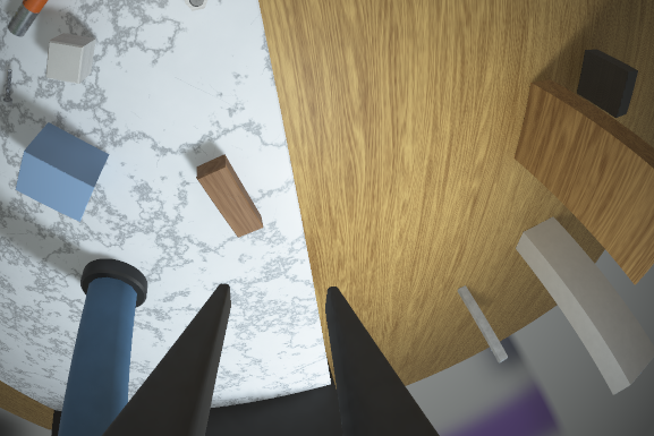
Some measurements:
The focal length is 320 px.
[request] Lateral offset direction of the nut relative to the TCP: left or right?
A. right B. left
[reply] B
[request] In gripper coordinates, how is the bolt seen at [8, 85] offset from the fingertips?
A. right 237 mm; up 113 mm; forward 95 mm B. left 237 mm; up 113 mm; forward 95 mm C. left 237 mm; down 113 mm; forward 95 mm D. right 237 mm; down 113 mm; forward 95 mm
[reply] B
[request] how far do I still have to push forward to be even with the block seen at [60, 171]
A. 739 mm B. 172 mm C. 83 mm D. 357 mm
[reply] C
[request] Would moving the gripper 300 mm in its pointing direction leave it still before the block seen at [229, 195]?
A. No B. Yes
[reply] A
